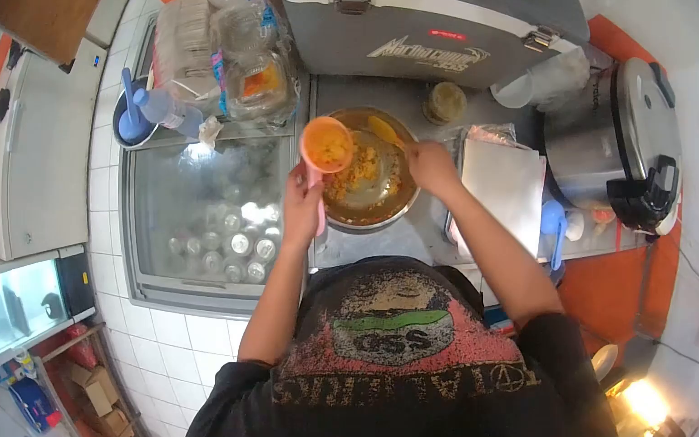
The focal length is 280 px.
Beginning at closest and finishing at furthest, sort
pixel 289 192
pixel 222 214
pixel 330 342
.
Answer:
pixel 330 342
pixel 289 192
pixel 222 214

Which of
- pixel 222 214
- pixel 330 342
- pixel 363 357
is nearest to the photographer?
pixel 363 357

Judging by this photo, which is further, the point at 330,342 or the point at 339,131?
the point at 339,131

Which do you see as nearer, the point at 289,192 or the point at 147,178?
the point at 289,192

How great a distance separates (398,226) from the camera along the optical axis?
0.66 m

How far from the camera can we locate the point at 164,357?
1530 millimetres

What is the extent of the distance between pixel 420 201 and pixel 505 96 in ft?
1.25

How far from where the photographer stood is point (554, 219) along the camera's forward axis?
0.63 m

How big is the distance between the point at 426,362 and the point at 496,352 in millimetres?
70

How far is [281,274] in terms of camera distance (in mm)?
433

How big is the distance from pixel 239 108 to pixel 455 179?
43.9 centimetres

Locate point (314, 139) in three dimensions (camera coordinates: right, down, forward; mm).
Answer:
(-61, -137, 468)

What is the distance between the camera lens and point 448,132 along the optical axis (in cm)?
62.0

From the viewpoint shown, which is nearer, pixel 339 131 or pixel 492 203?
pixel 339 131

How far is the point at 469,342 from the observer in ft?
0.77

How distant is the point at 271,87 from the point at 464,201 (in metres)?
0.43

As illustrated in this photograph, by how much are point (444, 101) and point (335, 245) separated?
1.351ft

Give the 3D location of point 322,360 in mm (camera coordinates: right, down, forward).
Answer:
(-26, 136, 242)

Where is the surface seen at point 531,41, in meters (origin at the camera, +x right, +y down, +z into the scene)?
(0.287, -0.279, 0.305)

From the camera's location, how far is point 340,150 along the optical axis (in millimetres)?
489

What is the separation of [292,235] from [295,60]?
37.0 cm

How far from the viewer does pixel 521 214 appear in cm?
63.2

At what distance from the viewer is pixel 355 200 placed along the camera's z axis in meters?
0.63
